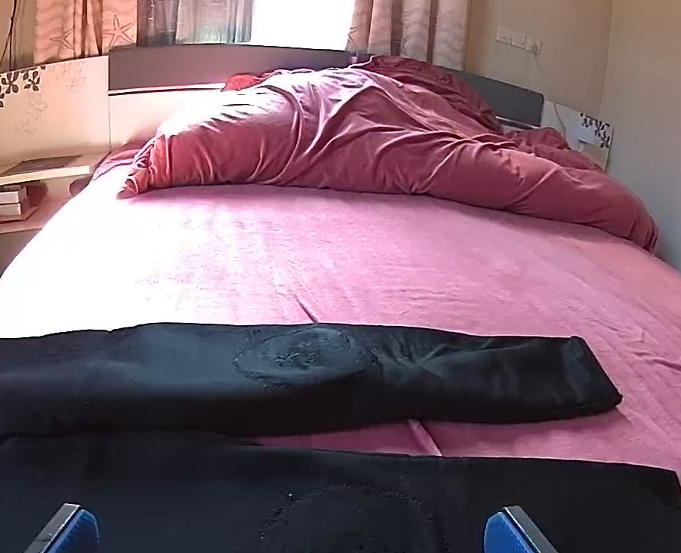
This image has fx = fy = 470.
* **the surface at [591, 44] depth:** 2003 millimetres
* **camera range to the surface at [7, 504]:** 256 millimetres
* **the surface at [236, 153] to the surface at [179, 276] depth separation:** 450 millimetres
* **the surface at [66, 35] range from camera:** 1446 millimetres
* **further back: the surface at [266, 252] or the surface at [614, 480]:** The surface at [266, 252]
